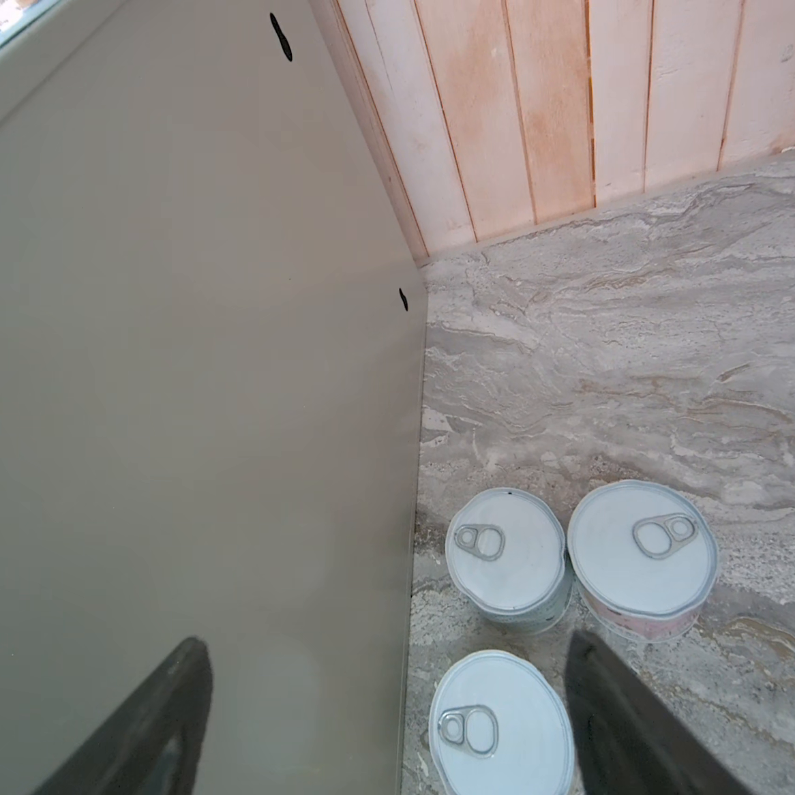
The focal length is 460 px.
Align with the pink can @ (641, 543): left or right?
right
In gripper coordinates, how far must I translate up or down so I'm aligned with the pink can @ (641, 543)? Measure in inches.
down 4 in
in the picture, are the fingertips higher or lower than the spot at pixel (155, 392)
lower
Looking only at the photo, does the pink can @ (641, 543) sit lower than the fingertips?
no
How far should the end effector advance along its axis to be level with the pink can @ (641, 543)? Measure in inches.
5 in
